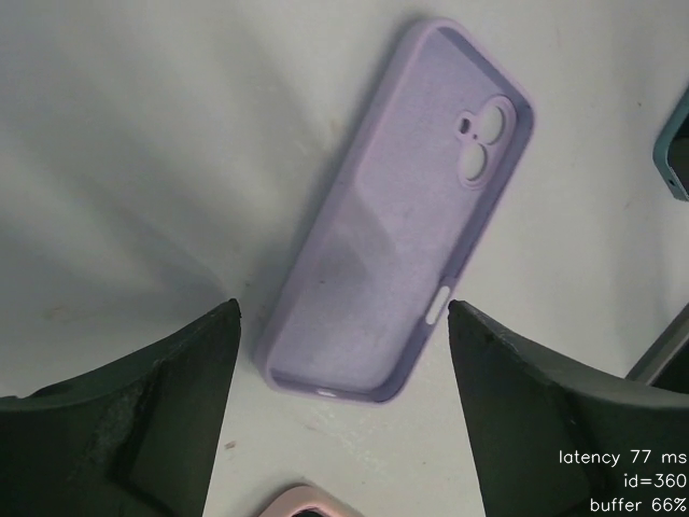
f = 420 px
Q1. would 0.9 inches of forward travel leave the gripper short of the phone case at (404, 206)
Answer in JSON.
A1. {"result": true}

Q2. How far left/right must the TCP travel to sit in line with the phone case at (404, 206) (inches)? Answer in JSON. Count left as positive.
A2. {"left_in": -1.0}

